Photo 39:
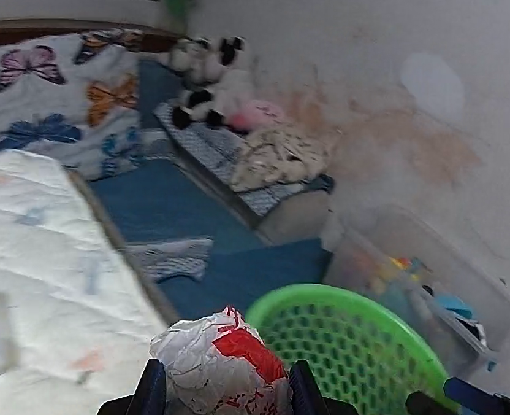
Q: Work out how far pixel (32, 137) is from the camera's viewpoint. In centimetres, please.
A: 94.1 centimetres from the camera.
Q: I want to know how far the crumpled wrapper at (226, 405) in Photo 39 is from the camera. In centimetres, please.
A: It's 9.9 centimetres away.
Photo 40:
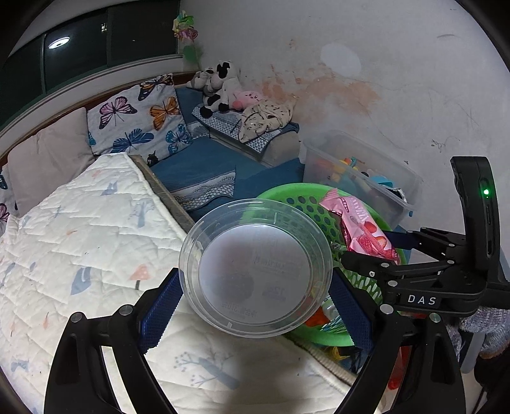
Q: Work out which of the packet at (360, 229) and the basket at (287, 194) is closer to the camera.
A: Closer: the packet
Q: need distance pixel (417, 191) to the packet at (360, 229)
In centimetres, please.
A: About 55.9 centimetres, straight-line.
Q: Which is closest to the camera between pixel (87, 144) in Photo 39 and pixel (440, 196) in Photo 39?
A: That's pixel (440, 196) in Photo 39.
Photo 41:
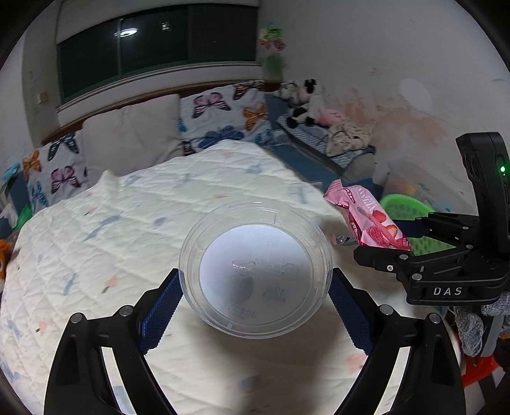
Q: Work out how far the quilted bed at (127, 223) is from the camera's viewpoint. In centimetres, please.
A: Somewhere near 29.3 centimetres.
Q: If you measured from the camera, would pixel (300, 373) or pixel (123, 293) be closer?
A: Pixel (300, 373).
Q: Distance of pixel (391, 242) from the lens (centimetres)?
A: Depth: 15.5 centimetres.
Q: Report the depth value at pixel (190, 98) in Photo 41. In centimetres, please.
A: Approximately 89.3 centimetres.
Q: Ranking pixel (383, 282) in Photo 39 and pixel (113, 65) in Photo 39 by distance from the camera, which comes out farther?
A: Pixel (113, 65) in Photo 39 sits farther back.
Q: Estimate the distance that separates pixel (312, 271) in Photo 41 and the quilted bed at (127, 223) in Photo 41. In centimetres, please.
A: Somewhere around 31.2 centimetres.
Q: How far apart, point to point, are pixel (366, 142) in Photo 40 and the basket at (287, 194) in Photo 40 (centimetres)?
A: I'd say 65.3 centimetres.
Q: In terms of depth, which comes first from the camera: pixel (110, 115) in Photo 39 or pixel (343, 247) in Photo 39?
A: Pixel (343, 247) in Photo 39.
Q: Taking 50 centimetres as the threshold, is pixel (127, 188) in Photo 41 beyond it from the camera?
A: Nope
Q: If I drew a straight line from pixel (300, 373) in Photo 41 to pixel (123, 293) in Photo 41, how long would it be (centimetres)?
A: My estimate is 23.0 centimetres.
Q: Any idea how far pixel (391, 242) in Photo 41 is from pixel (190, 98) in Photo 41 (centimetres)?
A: About 110.7 centimetres.
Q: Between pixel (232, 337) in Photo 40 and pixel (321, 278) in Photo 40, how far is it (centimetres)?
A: approx 11.1 centimetres
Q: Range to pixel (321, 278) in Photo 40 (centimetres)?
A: 11.5 centimetres from the camera.
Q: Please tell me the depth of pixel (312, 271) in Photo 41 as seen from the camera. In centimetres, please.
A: 11.9 centimetres.
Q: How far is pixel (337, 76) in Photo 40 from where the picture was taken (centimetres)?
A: It's about 64.3 centimetres away.
